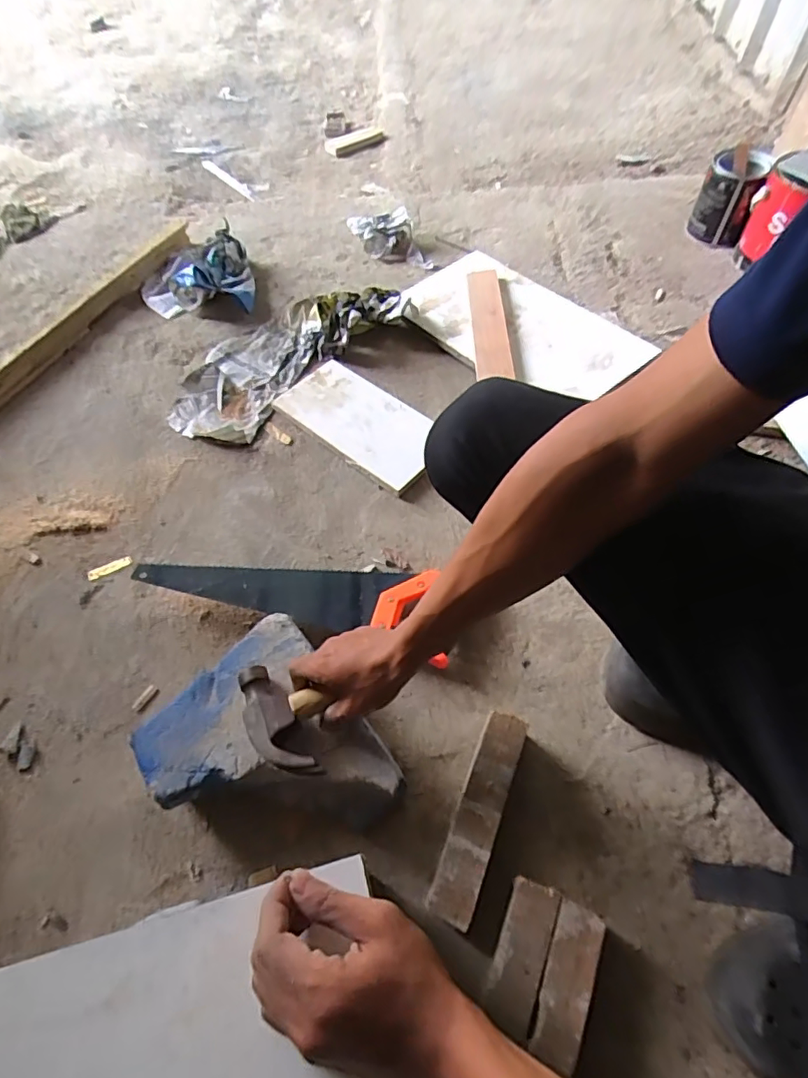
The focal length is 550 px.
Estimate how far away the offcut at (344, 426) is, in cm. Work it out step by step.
Opposite edges: (296, 383), (423, 472)
Actual size: about 24.3 cm
Apparent size = sqrt((423 - 296)^2 + (472 - 383)^2) = 155 px
Distance from the camera = focal length * actual size / apparent size = 550 * 24.3 / 155 = 86.2 cm
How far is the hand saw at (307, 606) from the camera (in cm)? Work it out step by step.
Opposite edges: (131, 577), (433, 583)
Actual size: about 38.5 cm
Apparent size = sqrt((433 - 131)^2 + (583 - 577)^2) = 302 px
Distance from the camera = focal length * actual size / apparent size = 550 * 38.5 / 302 = 70.1 cm
